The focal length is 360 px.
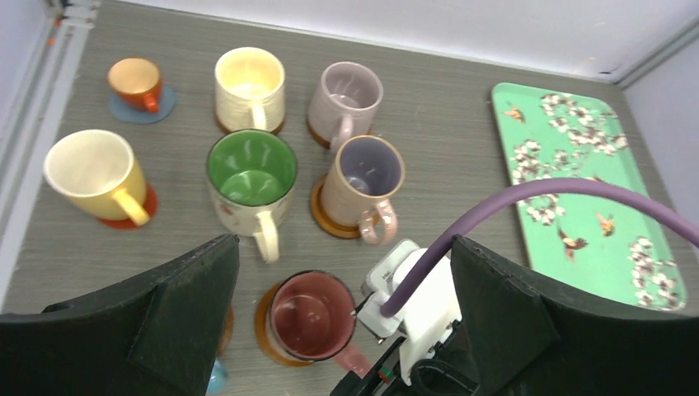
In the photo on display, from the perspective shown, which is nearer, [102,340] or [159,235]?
[102,340]

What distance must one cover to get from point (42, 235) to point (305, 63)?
1.514ft

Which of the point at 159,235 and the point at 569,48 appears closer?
the point at 159,235

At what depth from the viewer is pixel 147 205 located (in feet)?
1.523

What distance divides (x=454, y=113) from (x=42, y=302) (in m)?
0.676

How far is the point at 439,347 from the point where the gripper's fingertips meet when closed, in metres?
0.122

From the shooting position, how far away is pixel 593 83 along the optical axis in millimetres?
830

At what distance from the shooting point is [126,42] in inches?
22.13

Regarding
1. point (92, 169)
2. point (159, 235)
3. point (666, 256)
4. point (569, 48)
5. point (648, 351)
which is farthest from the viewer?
point (569, 48)

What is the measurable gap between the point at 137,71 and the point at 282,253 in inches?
12.46

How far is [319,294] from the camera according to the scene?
0.437m

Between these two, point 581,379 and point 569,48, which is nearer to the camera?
point 581,379

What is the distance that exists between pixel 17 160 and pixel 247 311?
35.8cm

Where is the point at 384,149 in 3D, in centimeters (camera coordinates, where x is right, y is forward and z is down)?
(4.5, 45.4, -6.4)

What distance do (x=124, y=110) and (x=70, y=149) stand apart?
0.505ft

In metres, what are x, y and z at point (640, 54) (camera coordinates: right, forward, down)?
(0.661, 0.800, -0.332)

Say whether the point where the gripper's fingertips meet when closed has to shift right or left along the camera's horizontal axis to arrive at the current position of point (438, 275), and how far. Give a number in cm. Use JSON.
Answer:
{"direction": "right", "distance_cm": 5.8}

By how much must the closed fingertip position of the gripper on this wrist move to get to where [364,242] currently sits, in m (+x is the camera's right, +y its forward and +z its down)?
(0.025, 0.378, 0.045)

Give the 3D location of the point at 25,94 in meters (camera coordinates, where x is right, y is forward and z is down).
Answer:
(-0.458, 0.500, -0.150)

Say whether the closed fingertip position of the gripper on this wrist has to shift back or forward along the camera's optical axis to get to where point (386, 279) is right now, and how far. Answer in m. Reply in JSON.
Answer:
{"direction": "forward", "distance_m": 0.050}

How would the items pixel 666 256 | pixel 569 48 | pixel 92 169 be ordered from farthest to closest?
pixel 569 48 → pixel 666 256 → pixel 92 169

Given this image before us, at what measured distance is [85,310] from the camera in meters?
0.070

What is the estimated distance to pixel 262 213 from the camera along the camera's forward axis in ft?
1.320

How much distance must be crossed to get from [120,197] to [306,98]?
13.10 inches

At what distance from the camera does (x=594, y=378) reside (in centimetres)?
6.3

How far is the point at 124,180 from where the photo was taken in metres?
0.371

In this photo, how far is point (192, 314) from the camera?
0.105 meters
